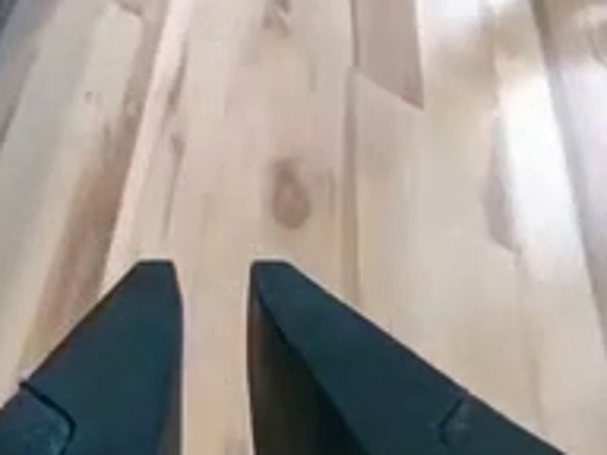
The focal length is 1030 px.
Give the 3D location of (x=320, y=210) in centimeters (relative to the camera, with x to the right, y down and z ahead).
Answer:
(0.5, -0.7, 40.1)

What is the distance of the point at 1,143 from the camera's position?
0.322m

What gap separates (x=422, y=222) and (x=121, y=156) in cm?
14.0

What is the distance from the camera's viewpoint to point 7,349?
28.2cm

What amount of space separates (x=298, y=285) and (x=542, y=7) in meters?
0.579

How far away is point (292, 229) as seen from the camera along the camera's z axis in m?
0.385

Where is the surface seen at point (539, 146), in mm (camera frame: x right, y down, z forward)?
(114, -42, 535)

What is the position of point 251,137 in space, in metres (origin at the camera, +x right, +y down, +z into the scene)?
(-0.022, -0.036, 0.402)

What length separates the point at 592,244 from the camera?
0.507 metres

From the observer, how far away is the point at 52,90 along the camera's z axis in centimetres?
35.1

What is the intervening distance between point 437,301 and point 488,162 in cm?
10.9

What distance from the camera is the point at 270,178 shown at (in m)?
0.394

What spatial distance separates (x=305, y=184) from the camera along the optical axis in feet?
1.329

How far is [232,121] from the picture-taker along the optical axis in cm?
40.1

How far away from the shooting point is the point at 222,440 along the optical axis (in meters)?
0.311

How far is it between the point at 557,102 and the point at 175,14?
245mm

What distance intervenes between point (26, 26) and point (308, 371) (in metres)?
0.309
